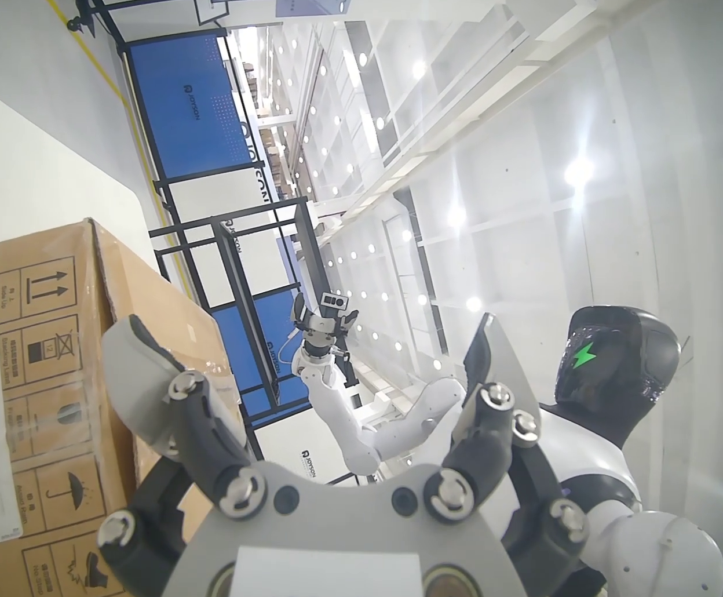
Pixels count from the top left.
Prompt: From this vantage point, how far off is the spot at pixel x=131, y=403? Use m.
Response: roughly 0.07 meters

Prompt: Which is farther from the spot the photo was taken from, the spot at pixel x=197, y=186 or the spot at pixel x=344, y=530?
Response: the spot at pixel x=197, y=186

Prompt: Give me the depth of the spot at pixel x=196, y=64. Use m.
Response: roughly 2.69 meters

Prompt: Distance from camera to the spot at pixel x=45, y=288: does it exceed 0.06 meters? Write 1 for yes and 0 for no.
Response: 1

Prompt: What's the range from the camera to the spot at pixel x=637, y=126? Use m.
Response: roughly 3.21 meters

